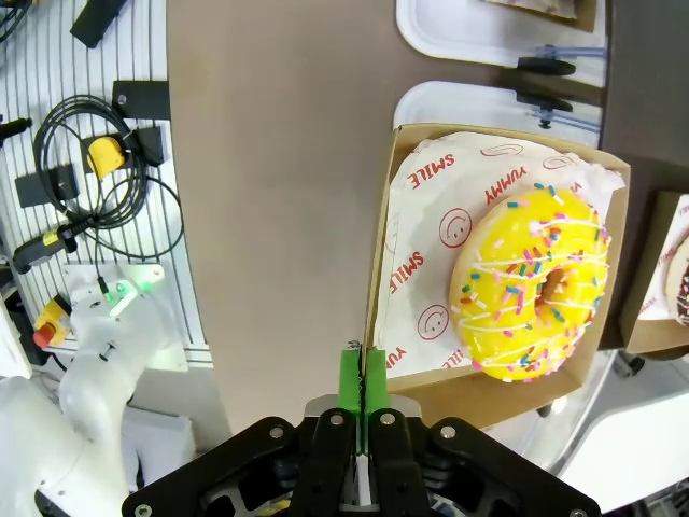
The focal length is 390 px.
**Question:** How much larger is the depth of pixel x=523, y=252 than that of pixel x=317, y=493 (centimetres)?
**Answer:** ~7.1 cm

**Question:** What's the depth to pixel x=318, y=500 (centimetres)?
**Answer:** ~7.3 cm

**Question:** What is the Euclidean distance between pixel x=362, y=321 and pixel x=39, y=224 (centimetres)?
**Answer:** ~62.6 cm

